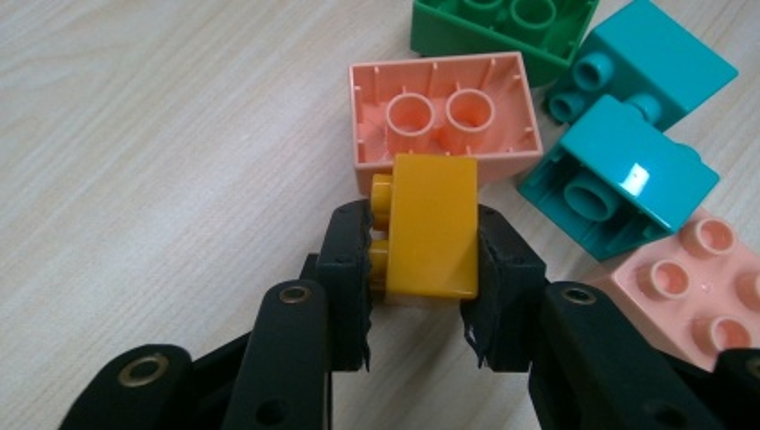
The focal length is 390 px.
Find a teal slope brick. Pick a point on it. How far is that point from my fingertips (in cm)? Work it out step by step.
Where the fingertips would meet: at (413, 241), depth ≈ 11.4 cm
Teal slope brick: at (619, 183), depth ≈ 8.7 cm
Forward = object depth - fingertip depth = 8.7 - 11.4 = -2.7 cm
Right of the fingertips ≈ 4.4 cm
Down from the fingertips ≈ -1.5 cm
Total distance = √(forward² + right² + down²) = √((-2.7)² + 4.4² + (-1.5)²) = 5.4 cm
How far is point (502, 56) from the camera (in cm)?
9.6
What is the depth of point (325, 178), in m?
0.123
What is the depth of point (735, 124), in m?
0.126
